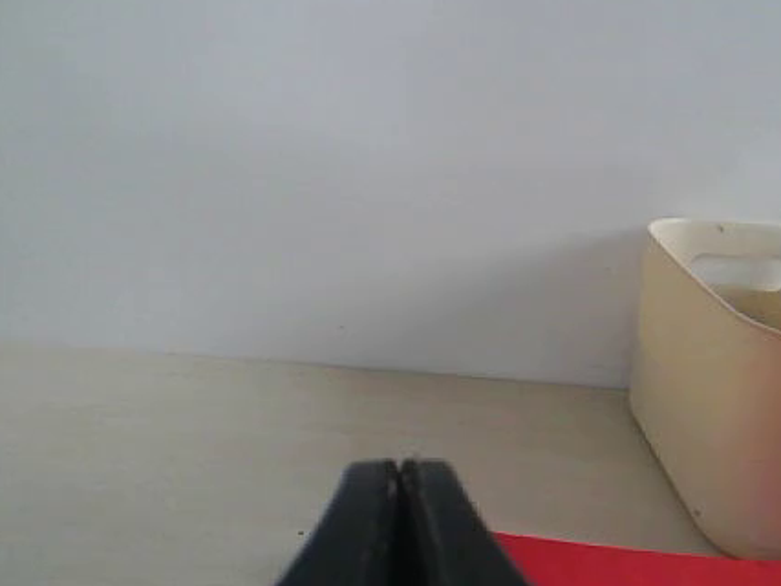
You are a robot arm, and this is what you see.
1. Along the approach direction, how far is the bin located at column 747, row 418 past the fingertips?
About 341 millimetres.
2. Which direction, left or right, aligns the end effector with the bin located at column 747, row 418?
Easy: right.
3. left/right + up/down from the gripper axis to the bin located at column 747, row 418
It's 192 millimetres to the right and 172 millimetres down in the gripper's frame.
